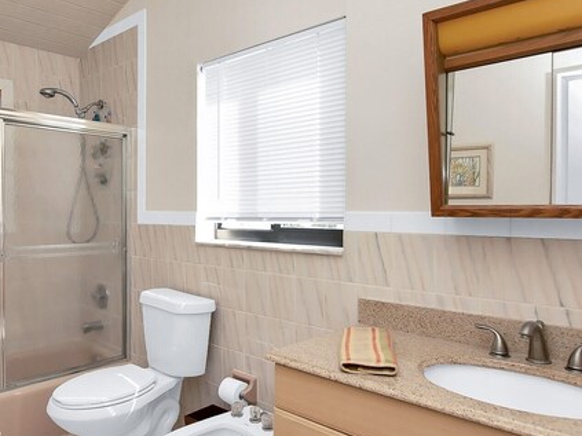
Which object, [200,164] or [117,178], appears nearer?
[200,164]

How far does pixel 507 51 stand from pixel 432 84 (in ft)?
0.72

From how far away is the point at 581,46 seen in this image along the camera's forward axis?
1.32 meters

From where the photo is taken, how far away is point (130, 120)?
287 cm

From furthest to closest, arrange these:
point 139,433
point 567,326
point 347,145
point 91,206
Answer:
point 91,206 → point 139,433 → point 347,145 → point 567,326

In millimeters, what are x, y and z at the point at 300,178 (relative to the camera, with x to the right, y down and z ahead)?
(38, -181, 2102)

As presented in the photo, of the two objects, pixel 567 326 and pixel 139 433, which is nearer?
pixel 567 326

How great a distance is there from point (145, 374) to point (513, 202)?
1.70 meters

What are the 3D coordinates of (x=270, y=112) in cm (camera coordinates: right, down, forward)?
(-10, -50, 219)

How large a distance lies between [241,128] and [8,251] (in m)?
1.39

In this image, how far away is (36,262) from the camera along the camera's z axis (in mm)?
2493

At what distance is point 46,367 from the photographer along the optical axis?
2.55 meters

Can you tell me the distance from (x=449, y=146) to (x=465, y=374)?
2.26 feet

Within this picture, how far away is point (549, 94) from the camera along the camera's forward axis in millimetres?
1374

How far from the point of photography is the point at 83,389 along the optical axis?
1.96m

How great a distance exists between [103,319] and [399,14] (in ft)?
7.70

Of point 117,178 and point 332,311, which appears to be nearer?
point 332,311

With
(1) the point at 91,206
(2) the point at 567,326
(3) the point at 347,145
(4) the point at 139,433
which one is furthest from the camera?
(1) the point at 91,206

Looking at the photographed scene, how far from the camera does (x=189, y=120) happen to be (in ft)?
8.10

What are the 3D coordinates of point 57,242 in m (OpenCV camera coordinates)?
(-1.34, 0.14, 2.58)

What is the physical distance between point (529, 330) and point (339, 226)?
81cm

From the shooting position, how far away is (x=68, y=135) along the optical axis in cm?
261

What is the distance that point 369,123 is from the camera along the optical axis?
1764 mm
